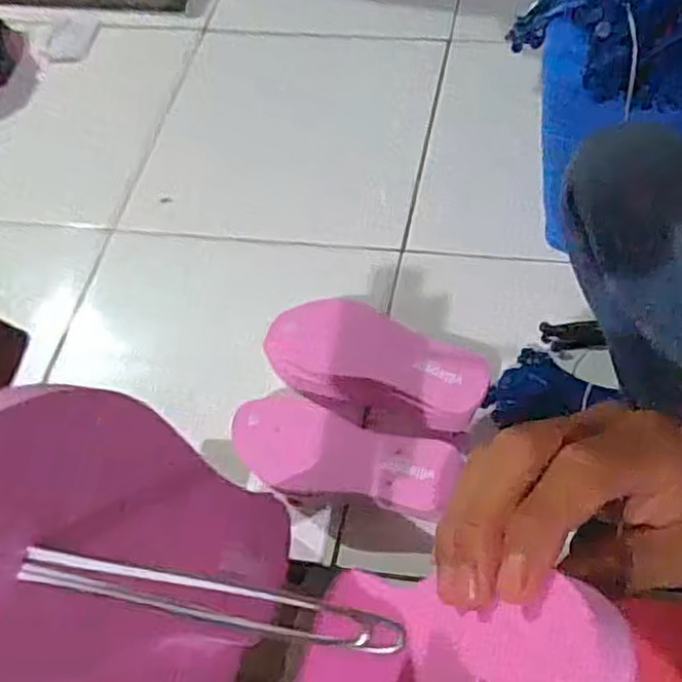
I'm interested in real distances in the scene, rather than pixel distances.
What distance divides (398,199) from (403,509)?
686 millimetres

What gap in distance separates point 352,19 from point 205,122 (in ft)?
0.936

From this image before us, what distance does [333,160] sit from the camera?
4.106ft

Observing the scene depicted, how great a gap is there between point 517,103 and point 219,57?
0.461 meters

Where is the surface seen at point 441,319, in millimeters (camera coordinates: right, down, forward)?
(125, -24, 815)

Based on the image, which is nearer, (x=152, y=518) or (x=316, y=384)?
(x=152, y=518)

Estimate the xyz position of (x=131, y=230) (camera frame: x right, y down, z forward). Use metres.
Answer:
(-0.257, -0.144, 1.012)

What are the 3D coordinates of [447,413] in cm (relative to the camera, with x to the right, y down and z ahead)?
(11.6, 7.6, 71.8)

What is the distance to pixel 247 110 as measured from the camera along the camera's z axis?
116.6 centimetres

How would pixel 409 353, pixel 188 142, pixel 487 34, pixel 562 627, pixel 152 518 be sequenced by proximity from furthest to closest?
pixel 188 142 > pixel 487 34 > pixel 409 353 > pixel 152 518 > pixel 562 627

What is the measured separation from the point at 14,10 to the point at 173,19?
249mm

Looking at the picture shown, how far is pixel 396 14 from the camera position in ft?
3.627

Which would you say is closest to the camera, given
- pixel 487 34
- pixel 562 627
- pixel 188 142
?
pixel 562 627

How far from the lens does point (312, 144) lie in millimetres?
1211

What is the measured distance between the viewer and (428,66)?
108.2cm

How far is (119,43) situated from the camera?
3.952 ft

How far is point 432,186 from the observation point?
1231mm

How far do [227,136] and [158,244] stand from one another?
24.7 centimetres

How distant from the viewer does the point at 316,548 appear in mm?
743

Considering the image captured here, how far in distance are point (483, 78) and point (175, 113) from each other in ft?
1.553

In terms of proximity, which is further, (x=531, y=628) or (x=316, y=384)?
(x=316, y=384)

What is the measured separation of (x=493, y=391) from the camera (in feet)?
2.457
